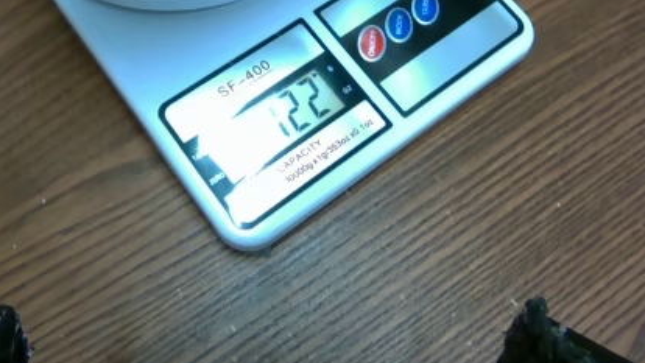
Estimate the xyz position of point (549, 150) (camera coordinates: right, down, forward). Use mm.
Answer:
(89, -13, 208)

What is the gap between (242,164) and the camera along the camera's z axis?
6.98 inches

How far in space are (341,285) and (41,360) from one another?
106mm

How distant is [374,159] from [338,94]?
2.8 cm

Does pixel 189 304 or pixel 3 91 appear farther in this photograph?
pixel 3 91

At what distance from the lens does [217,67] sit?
0.186 meters

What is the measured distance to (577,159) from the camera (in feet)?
0.681

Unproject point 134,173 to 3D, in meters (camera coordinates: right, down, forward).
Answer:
(-0.073, -0.003, 0.191)

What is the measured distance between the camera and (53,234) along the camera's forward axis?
7.10 inches

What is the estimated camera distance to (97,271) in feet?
0.581

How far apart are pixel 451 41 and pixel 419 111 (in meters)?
0.034

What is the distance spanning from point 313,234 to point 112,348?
0.080m

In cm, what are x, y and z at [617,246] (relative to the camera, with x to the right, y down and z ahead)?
(10.7, 2.4, 19.6)

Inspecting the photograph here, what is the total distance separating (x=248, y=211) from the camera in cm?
17.3

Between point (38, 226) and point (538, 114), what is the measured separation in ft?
0.661

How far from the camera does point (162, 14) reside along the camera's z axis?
19.1 cm

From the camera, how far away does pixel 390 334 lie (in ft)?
0.586

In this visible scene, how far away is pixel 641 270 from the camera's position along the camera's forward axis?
0.636ft

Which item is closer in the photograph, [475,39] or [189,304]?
[189,304]

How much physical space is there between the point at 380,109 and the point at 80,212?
120 millimetres
